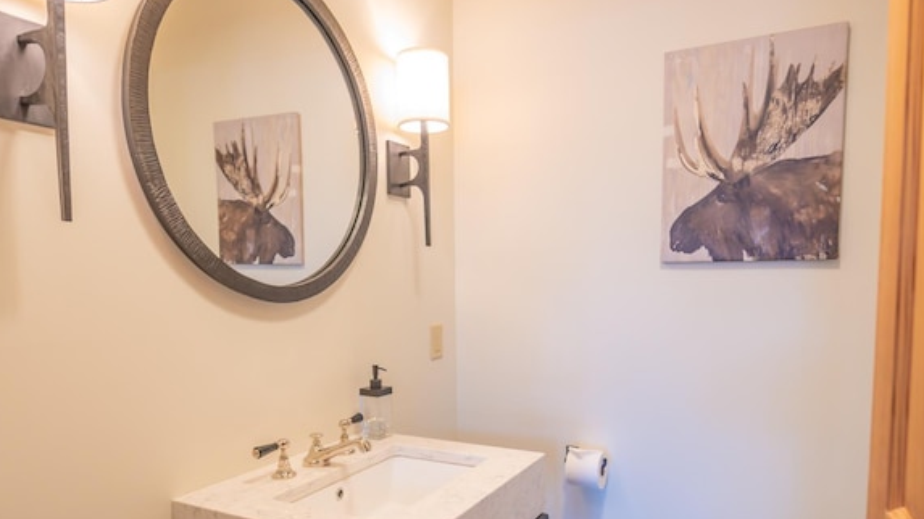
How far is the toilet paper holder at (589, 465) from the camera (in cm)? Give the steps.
Opposite edges: (587, 448), (587, 488)
Real span ≈ 13.2 cm
Apparent span = 488 - 448 = 40 px
Focal length ≈ 610 px
Depth = focal length * real span / apparent span = 610 * 13.2 / 40 = 201.3 cm
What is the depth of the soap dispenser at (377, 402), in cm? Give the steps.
Opposite edges: (375, 364), (375, 440)
Real span ≈ 21.8 cm
Apparent span = 440 - 364 = 76 px
Depth = focal length * real span / apparent span = 610 * 21.8 / 76 = 175.0 cm
